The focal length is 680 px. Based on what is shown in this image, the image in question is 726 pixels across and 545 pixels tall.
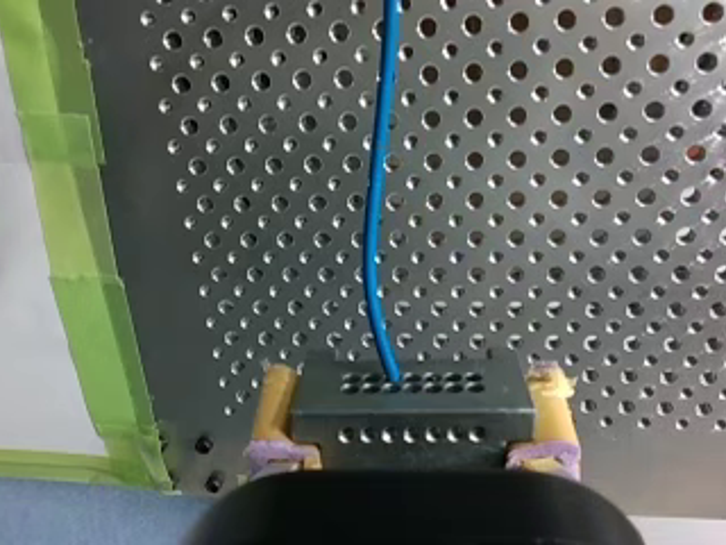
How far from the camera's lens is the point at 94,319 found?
0.393 meters

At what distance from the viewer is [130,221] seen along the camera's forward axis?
1.198ft

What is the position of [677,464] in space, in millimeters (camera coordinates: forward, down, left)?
(369, 107, -175)

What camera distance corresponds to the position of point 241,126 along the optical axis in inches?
12.92

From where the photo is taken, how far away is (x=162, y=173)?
0.348 m

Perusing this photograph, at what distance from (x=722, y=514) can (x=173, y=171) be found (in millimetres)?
355

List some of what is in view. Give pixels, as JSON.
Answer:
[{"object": "black perforated connector", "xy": [411, 398]}, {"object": "blue cable", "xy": [377, 205]}]

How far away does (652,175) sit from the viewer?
0.308 m

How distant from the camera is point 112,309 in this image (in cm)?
39.0

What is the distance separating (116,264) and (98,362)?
0.211 feet

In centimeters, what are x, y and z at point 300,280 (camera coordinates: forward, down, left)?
(36.4, 0.4, 3.3)

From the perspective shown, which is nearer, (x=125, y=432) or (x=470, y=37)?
(x=470, y=37)

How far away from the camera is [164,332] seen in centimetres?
39.4

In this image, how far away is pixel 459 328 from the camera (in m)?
0.361

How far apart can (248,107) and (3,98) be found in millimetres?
122

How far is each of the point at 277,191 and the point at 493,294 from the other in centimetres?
12.1

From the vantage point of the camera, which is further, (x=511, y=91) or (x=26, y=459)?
(x=26, y=459)
